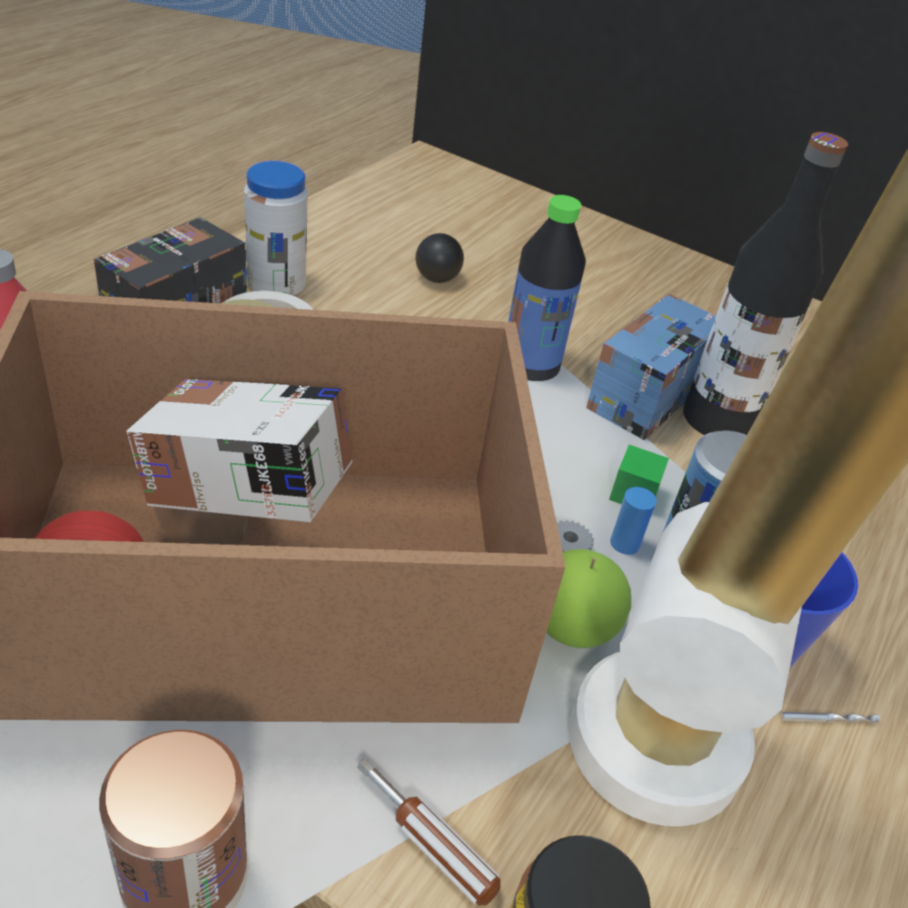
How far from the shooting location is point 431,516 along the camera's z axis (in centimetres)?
83.1

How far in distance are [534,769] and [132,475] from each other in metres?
0.42

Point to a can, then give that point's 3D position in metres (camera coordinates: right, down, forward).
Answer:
[176,823], at (-0.143, 0.190, 0.494)

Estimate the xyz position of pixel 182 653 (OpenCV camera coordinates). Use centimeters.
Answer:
(-17.2, 12.7, 60.9)

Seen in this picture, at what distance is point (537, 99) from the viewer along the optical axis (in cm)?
126.9

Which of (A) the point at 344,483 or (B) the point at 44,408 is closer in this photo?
(B) the point at 44,408

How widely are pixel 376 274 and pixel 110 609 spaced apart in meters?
0.63

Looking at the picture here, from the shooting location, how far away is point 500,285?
3.721 ft

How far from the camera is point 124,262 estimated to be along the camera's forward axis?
93.6 centimetres

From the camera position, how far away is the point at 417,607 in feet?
1.95

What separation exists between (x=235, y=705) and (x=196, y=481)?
155mm

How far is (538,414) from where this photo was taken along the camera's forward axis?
3.149 feet

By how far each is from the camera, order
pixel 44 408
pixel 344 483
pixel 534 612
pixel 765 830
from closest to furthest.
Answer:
pixel 534 612 → pixel 765 830 → pixel 44 408 → pixel 344 483

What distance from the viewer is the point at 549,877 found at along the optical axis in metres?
0.51

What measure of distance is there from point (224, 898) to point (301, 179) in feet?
2.27

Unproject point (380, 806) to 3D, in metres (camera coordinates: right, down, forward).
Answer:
(-0.048, 0.232, 0.630)

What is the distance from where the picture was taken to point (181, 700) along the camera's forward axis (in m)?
0.64

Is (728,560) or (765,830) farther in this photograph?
(765,830)
